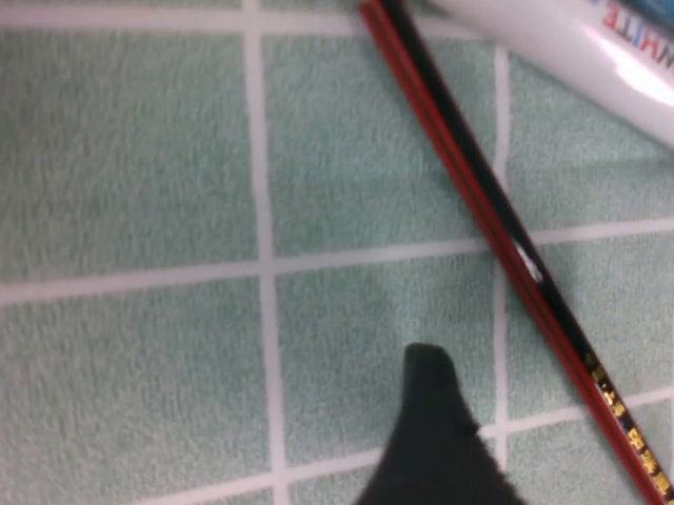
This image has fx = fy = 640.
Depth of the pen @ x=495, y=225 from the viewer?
4.8 inches
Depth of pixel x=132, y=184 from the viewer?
4.0 inches
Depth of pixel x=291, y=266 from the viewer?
4.5 inches
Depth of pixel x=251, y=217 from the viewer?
4.3 inches
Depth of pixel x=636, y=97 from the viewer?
4.7 inches
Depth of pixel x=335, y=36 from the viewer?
4.4 inches
